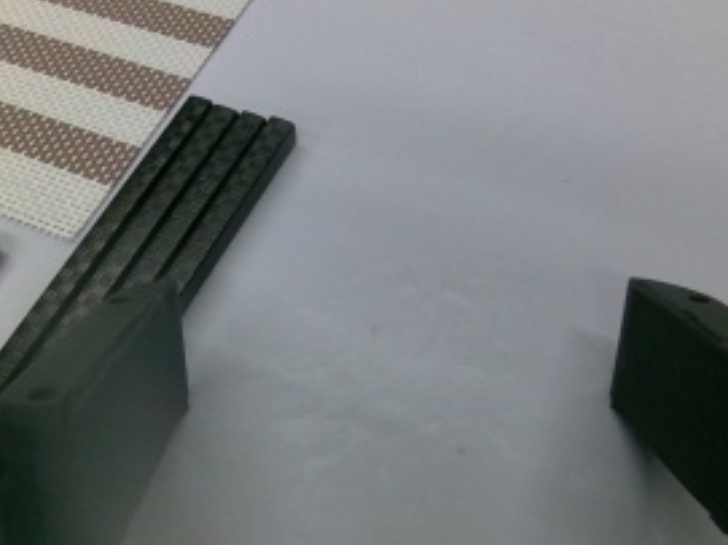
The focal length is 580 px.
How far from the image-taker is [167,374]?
8.3 centimetres

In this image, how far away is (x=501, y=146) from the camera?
13.1 centimetres

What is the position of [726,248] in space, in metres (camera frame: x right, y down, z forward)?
(0.074, -0.005, 0.120)

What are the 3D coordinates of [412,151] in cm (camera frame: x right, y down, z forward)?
(1.1, -2.7, 13.0)

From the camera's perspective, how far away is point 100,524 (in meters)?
0.065

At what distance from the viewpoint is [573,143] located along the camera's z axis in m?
0.132

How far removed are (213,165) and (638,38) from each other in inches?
4.37

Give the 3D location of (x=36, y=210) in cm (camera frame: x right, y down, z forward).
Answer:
(-6.9, -1.3, 12.0)

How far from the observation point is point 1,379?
3.79 inches

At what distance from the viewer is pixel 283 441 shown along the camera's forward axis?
0.324 feet

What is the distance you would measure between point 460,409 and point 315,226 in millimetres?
46

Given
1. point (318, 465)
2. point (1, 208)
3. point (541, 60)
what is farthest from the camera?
point (541, 60)

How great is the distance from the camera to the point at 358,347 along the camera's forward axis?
10.7cm

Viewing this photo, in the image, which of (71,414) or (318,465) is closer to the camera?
(71,414)

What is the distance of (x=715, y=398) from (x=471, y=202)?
0.209ft

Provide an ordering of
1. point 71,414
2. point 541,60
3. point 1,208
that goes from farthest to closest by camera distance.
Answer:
point 541,60
point 1,208
point 71,414

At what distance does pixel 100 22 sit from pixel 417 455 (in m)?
0.132

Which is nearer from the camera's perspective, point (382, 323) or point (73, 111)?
point (382, 323)

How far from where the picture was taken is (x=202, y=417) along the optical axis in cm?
10.0

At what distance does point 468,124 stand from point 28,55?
0.359ft

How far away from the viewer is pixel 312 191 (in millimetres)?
124

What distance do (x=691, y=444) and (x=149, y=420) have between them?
71mm

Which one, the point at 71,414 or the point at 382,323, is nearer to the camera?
the point at 71,414
